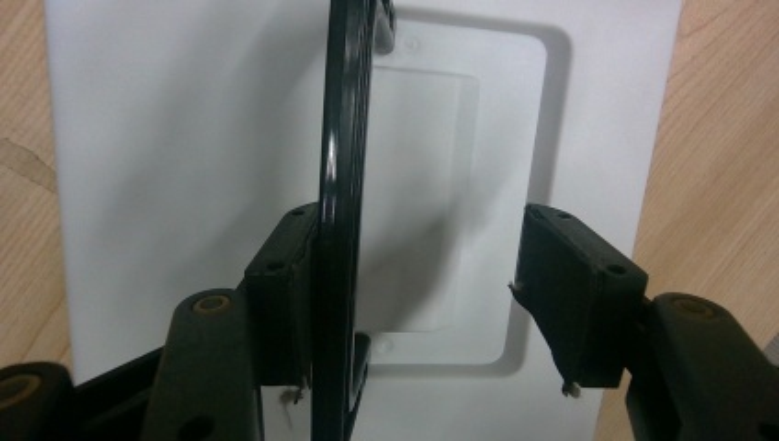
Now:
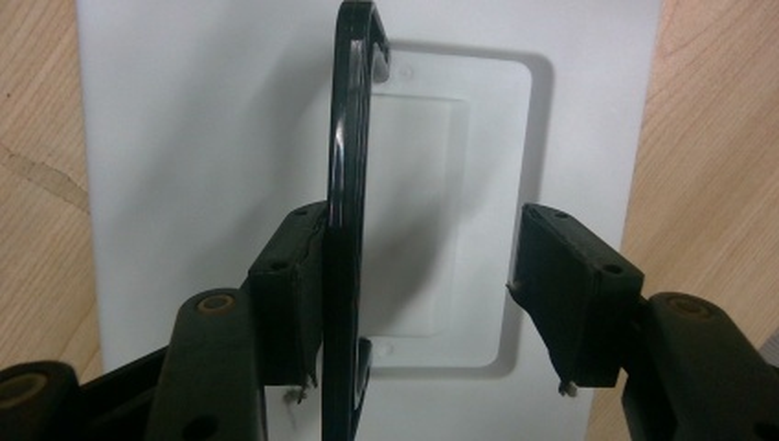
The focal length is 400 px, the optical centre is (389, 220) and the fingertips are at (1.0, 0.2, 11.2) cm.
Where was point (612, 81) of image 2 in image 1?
[632, 59]
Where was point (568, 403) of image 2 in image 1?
[573, 403]
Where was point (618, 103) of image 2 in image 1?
[637, 84]
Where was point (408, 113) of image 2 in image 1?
[414, 89]
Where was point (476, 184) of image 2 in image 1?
[486, 169]
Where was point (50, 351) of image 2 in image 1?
[16, 347]
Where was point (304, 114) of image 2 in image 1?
[294, 90]
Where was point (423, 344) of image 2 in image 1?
[425, 341]
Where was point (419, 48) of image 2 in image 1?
[427, 17]
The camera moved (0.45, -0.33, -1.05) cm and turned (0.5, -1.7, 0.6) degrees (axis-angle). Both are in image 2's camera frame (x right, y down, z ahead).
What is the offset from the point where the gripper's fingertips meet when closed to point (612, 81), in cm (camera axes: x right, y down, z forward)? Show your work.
In image 1: (632, 59)
Lens distortion: small
With the camera's turn undone = (632, 59) rotated by (-0.5, 1.7, -0.6) degrees = (646, 57)
Shift in x = 646 - 612 = 34 px
Pixels from centre = 646 - 389 = 257 px
Depth = (focal length * move right - pixels from centre * move ahead) / shift = (400 * 0.45 - 257 * (-1.05)) / 34 = (180 - (-269.85)) / 34 = 449.85 / 34 = 13.2 cm
Right of the camera = (x - centre x) * depth / focal length = (612 - 389) * 13.2 / 400 = 7.4 cm
Down from the camera = (y - centre y) * depth / focal length = (81 - 220) * 13.2 / 400 = -4.6 cm
From the fingertips = (right, down, depth) - fingertips = (7.4, -4.6, 13.2) - (1.0, 0.2, 11.2) = (6.4, -4.8, 2.0) cm
Between the fingers? no
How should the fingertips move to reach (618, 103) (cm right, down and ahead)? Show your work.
In image 1: (637, 84)
Lens distortion: small
With the camera's turn undone = (637, 84) rotated by (-0.5, 1.7, -0.6) degrees = (652, 83)
Shift in x = 652 - 618 = 34 px
Pixels from centre = 652 - 389 = 263 px
Depth = (focal length * move right - pixels from centre * move ahead) / shift = (400 * 0.45 - 263 * (-1.05)) / 34 = (180 - (-276.15)) / 34 = 456.15 / 34 = 13.4 cm
Right of the camera = (x - centre x) * depth / focal length = (618 - 389) * 13.4 / 400 = 7.7 cm
Down from the camera = (y - centre y) * depth / focal length = (103 - 220) * 13.4 / 400 = -3.9 cm
From the fingertips = (right, down, depth) - fingertips = (7.7, -3.9, 13.4) - (1.0, 0.2, 11.2) = (6.7, -4.1, 2.2) cm
Between the fingers? no
